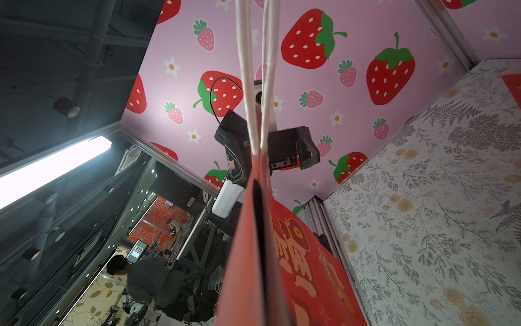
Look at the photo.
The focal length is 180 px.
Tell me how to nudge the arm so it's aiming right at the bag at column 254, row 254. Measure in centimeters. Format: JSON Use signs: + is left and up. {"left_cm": 0.1, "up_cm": 3.7}
